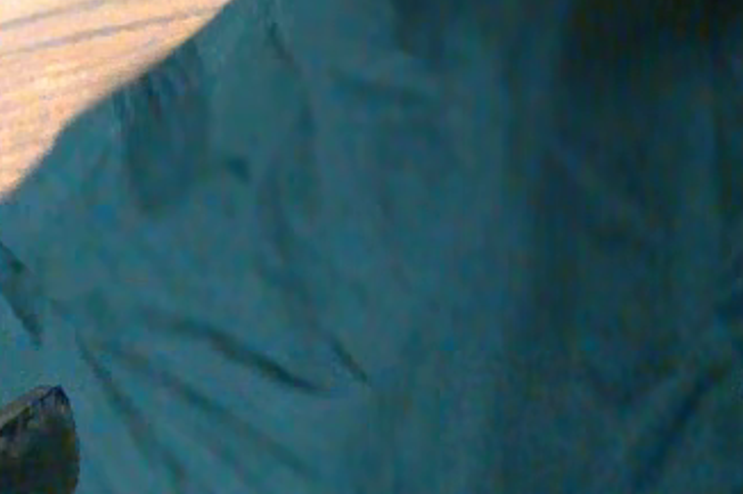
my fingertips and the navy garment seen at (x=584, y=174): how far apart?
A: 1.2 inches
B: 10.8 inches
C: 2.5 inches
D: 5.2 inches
D
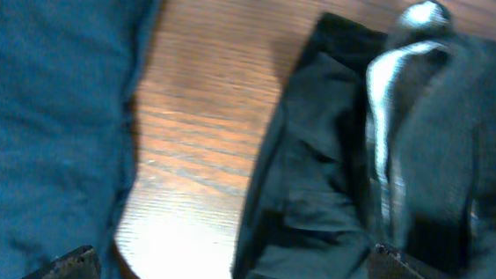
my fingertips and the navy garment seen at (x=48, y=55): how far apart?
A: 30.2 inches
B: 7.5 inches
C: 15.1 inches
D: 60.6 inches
B
